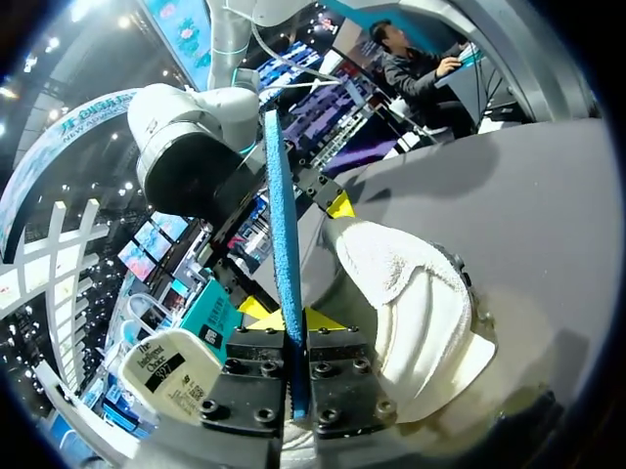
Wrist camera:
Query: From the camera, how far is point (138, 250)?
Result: ~429.2 cm
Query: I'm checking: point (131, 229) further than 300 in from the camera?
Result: No
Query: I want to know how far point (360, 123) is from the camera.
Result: ~227.1 cm
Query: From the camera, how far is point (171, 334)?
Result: ~10.4 cm
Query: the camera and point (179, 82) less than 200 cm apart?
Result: No
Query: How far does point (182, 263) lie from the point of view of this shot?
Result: ~463.8 cm
